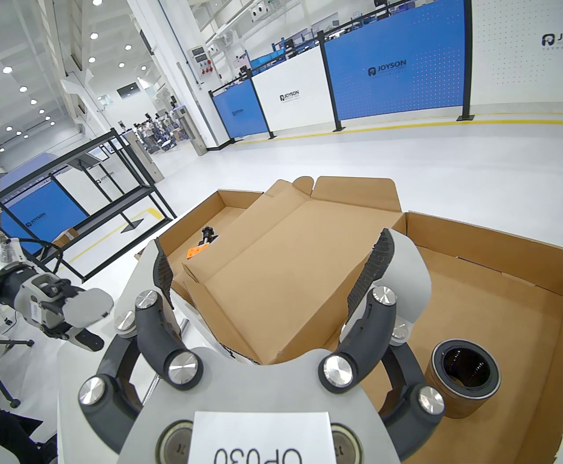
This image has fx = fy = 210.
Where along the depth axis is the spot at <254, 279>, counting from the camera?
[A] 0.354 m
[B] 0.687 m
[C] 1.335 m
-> [A]
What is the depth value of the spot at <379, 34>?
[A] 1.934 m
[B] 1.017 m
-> [A]
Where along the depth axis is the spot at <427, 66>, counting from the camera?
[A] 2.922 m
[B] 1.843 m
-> [B]
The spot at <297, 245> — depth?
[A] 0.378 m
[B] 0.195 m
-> [A]
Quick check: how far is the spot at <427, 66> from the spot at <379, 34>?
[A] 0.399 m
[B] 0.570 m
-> [B]
